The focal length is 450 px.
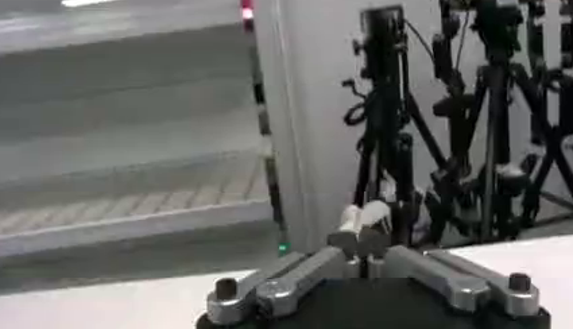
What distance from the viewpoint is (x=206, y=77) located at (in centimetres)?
117.7

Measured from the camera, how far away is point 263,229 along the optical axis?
3.989ft

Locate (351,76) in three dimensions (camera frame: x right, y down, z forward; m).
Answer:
(0.199, -0.269, 1.344)

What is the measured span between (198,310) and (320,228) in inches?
40.77

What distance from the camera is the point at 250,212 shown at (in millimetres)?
847

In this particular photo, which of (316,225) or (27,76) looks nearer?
(27,76)

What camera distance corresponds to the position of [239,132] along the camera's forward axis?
121.0cm

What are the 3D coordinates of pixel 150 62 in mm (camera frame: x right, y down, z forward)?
(-340, -258, 1176)

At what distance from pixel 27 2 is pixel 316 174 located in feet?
2.906

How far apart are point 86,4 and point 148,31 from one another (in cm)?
48.0

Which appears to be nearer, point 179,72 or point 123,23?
point 123,23

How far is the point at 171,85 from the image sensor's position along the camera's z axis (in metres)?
1.188

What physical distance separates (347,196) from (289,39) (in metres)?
0.515

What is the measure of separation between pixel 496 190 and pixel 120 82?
970 mm

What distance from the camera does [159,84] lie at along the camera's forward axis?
118.9 cm

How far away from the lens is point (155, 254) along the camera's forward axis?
49.78 inches

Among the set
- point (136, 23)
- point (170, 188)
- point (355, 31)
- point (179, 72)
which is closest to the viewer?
point (136, 23)

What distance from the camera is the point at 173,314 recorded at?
0.432 meters

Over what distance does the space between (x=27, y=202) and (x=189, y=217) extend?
0.459 m

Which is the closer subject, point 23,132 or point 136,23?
point 136,23

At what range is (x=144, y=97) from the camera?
120.1 cm

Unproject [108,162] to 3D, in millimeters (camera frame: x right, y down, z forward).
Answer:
(-465, -7, 1254)

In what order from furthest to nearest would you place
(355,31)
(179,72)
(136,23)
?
(355,31)
(179,72)
(136,23)
